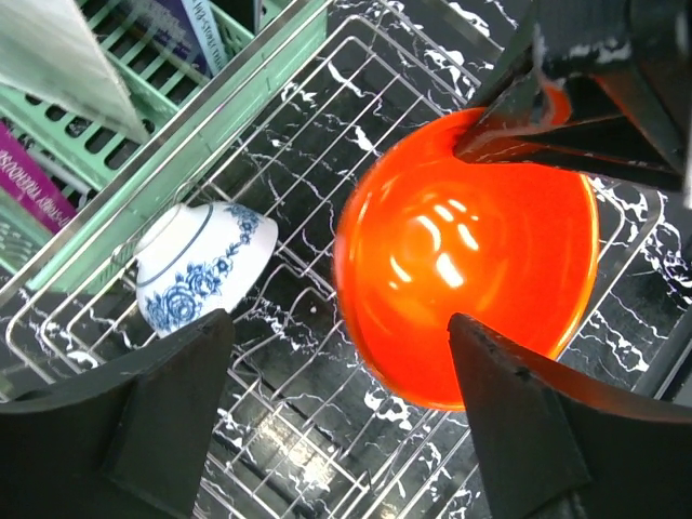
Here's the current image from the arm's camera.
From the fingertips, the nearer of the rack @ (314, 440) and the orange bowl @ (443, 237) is the orange bowl.
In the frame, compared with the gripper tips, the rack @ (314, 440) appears lower.
